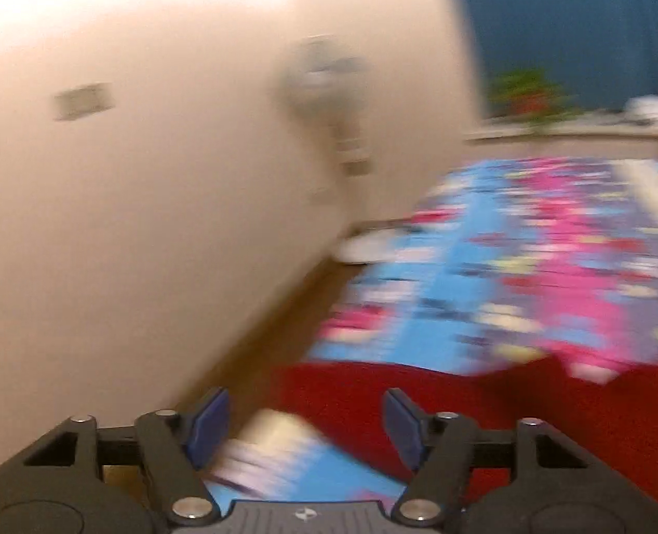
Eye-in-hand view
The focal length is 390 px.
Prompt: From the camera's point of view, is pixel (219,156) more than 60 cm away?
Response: Yes

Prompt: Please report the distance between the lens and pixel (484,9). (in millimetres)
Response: Estimated at 1792 mm.

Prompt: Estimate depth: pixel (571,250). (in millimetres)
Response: It's about 559 mm away.

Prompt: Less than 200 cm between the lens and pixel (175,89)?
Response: Yes

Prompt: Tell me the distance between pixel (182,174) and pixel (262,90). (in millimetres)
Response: Around 634 mm, point to point.

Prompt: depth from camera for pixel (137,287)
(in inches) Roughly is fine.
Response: Its depth is about 44 in.

